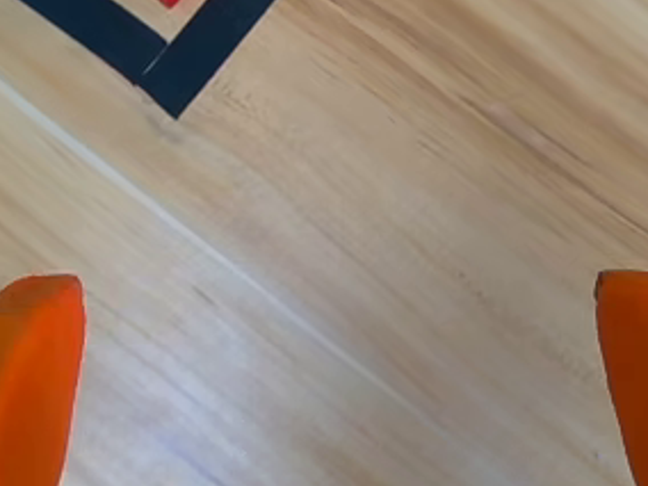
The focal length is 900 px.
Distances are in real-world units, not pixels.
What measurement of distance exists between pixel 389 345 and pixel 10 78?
166 mm

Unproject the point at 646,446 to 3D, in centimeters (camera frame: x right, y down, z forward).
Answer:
(4.6, 2.9, 12.7)

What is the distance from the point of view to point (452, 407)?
1.005ft

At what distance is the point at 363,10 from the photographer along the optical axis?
1.054 ft

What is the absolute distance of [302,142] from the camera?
317mm

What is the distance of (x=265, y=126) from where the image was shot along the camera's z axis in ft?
1.042

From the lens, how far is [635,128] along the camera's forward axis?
1.032 feet

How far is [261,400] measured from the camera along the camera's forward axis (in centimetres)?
30.8

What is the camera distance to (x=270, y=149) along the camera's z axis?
31.7 cm

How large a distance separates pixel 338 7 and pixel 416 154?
60 millimetres

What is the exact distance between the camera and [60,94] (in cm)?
32.1

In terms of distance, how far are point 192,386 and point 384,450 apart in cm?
6.9

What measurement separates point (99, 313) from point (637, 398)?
0.220 m

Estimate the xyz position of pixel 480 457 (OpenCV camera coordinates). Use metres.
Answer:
(0.053, 0.073, 0.304)

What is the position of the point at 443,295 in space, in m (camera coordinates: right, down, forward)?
(0.041, 0.018, 0.310)

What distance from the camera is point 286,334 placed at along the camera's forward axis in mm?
310

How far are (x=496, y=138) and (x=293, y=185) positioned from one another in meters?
0.073

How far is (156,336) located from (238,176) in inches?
2.47
